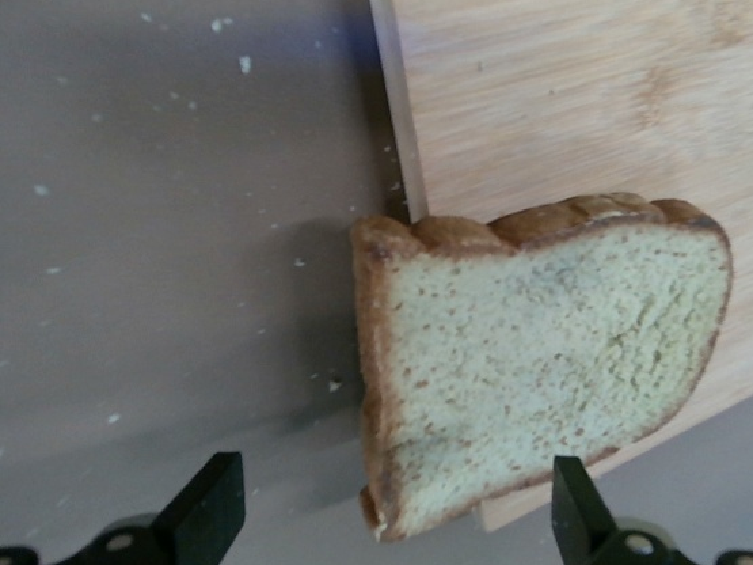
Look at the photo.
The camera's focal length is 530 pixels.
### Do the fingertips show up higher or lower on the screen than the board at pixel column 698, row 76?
lower

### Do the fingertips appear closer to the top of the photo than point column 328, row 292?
no

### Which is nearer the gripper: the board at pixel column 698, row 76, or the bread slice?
the bread slice

